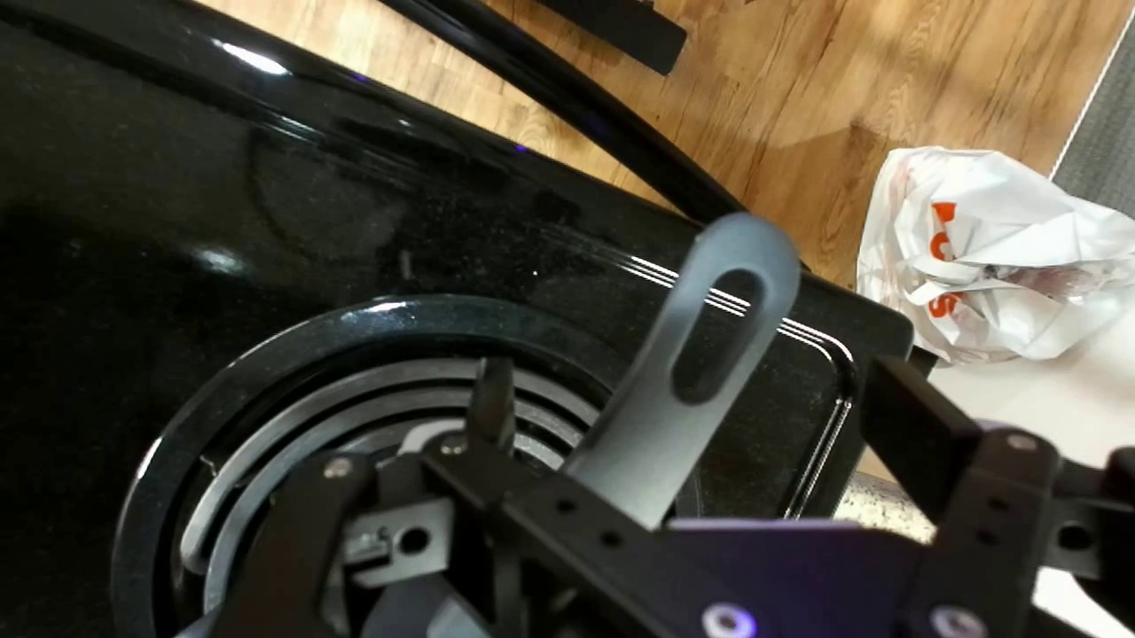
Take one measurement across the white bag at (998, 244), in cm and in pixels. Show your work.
Actual size ≈ 33.9 cm
Opposite edges: (943, 357), (1034, 173)
Size in the image = √((1034 − 943)² + (357 − 173)²) = 205 px
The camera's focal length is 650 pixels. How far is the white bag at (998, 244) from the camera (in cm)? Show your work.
Distance from the camera = focal length × actual size ÷ size in the image = 650 × 33.9 ÷ 205 = 107.5 cm
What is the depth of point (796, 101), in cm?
124.7
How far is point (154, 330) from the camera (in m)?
0.229
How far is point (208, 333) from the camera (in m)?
0.233
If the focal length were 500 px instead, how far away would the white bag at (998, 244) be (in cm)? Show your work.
Distance from the camera = focal length × actual size ÷ size in the image = 500 × 33.9 ÷ 205 = 82.7 cm
